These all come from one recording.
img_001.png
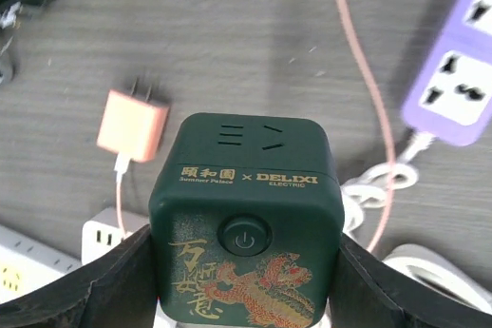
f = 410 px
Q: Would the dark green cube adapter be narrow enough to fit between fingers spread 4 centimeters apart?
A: nope
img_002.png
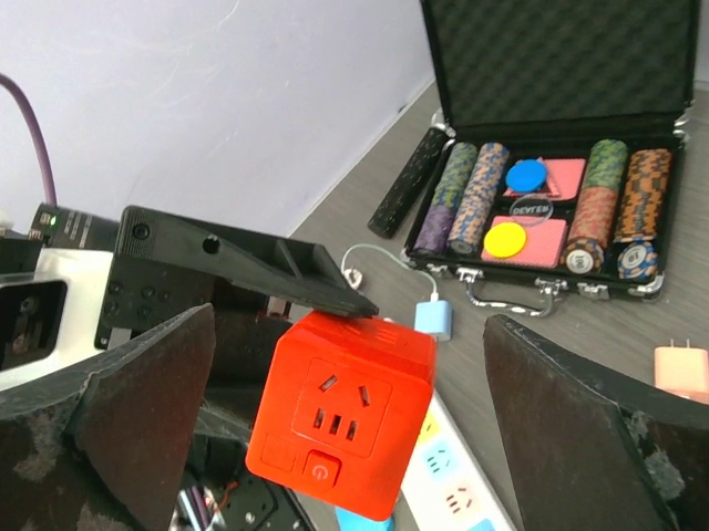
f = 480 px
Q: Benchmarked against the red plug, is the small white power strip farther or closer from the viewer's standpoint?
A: farther
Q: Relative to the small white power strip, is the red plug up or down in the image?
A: up
